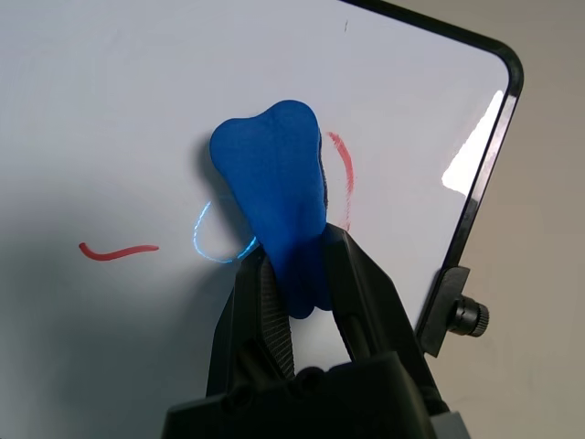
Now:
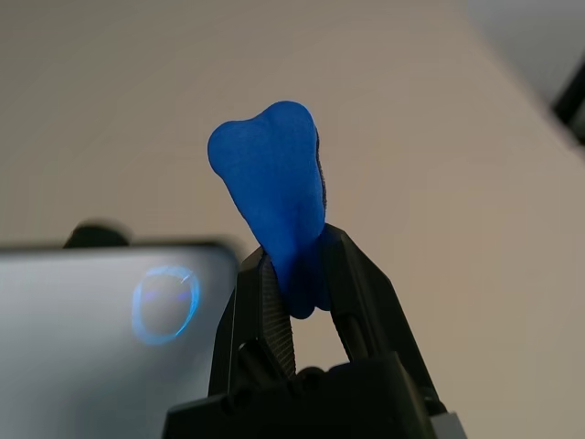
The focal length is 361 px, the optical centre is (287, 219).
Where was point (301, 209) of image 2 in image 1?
moved
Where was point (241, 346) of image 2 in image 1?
on the gripper
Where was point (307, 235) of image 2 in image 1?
on the gripper
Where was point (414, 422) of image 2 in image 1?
on the gripper
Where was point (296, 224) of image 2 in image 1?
moved
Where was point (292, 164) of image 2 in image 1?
moved
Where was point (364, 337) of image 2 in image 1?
on the gripper
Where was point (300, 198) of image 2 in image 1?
moved
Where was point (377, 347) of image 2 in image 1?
on the gripper
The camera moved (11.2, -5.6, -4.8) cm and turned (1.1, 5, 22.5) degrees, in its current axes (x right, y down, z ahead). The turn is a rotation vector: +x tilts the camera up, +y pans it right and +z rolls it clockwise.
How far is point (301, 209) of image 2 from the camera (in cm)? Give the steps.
In image 1: it moved, so can't triangulate
Depth ≈ 11.1 cm
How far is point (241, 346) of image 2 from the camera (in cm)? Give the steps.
In image 1: it moves with the camera, so can't triangulate
Depth ≈ 8.4 cm
